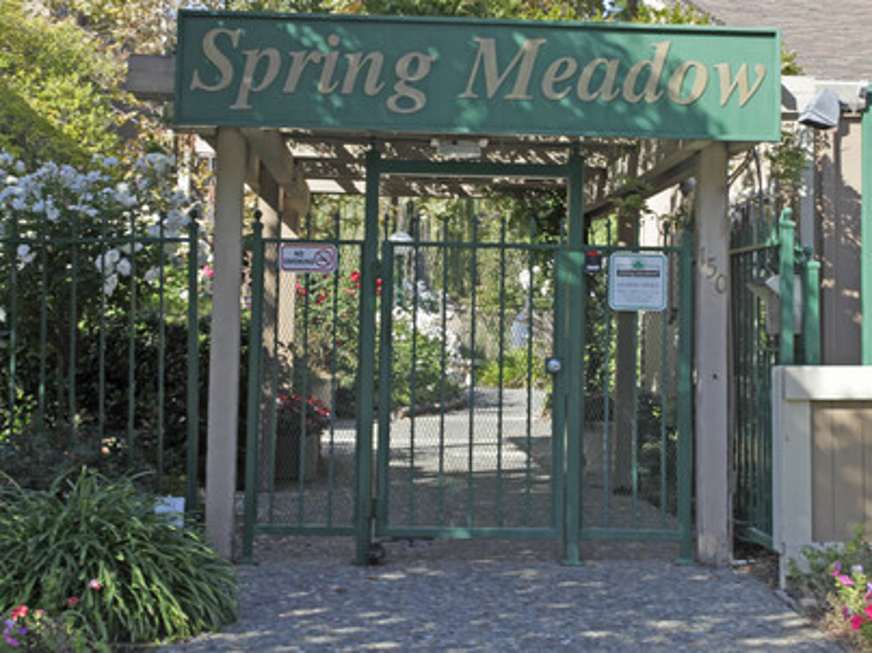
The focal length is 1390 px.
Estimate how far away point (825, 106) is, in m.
7.703
